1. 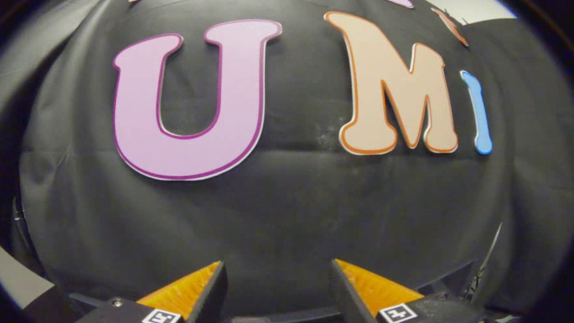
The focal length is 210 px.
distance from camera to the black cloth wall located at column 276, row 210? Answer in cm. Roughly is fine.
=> Approximately 30 centimetres.
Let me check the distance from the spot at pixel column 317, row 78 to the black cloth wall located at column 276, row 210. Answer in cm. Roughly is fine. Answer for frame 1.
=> Approximately 24 centimetres.
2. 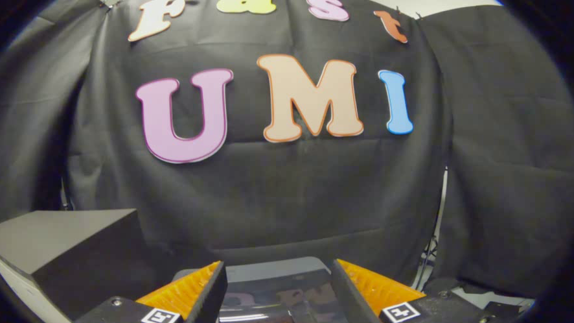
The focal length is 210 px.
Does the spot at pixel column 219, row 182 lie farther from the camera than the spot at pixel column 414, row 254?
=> Nope.
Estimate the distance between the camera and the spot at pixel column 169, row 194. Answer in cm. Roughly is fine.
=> Approximately 54 centimetres.
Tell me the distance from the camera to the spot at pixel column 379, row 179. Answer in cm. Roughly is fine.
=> Approximately 70 centimetres.
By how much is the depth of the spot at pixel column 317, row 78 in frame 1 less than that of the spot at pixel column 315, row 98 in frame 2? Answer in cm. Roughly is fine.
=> 31 centimetres.
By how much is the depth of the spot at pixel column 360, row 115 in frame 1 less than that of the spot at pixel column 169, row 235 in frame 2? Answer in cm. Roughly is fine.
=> 22 centimetres.
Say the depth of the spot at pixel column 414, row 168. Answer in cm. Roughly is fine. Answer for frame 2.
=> Approximately 74 centimetres.
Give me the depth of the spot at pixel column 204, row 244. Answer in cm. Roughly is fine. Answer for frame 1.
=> Approximately 29 centimetres.
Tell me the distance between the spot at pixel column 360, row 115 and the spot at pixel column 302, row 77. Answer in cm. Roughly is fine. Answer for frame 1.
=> Approximately 11 centimetres.
